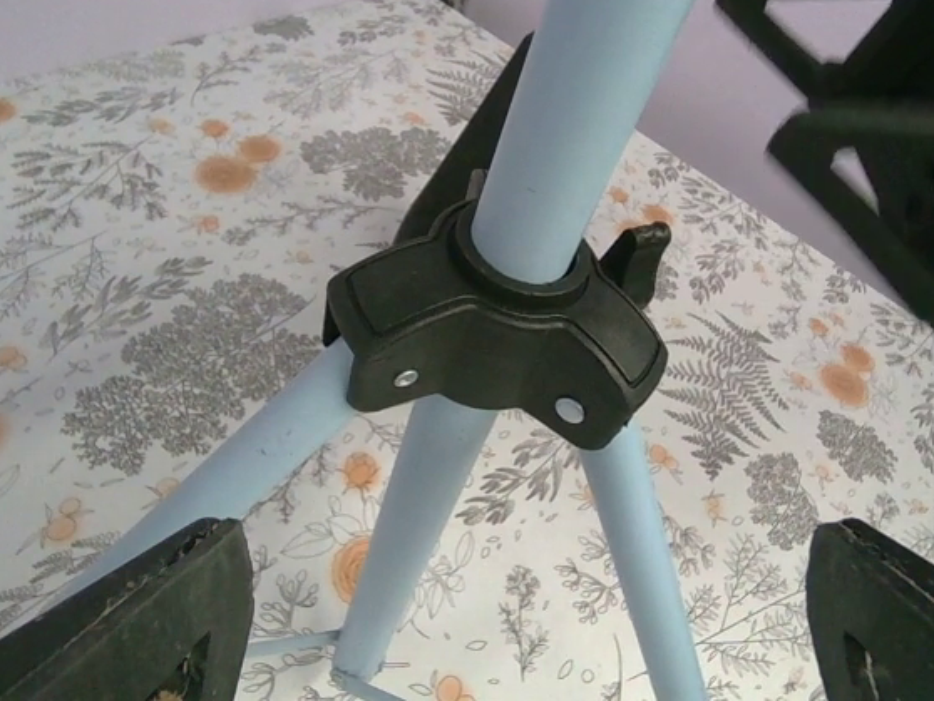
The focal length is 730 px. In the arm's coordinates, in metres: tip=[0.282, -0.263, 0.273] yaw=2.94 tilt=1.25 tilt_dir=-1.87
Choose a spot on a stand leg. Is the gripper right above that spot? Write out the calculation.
Stand leg: pixel (616, 467)
Spot straight below the gripper: below the picture
Error right in the picture ≈ 0.025 m
Error up in the picture ≈ 0.036 m
Picture right, in the arm's axes = (cos(yaw), sin(yaw)) = (cos(2.94), sin(2.94)) = (-0.980, 0.200)
Picture up, in the arm's axes = (-sin(yaw), cos(yaw)) = (-0.200, -0.980)
Move = error right × picture right + error up × picture up = 0.025 × (-0.980, 0.200) + 0.036 × (-0.200, -0.980) = (-0.032, -0.030) m
New position = tip + move = (0.282, -0.263) + (-0.032, -0.030) = (0.250, -0.293) m
Distance to move = √((-0.032)² + (-0.030)²) = 0.044 m
Lined up (within 0.02 m)? 0.044 ≥ 0.02, so no
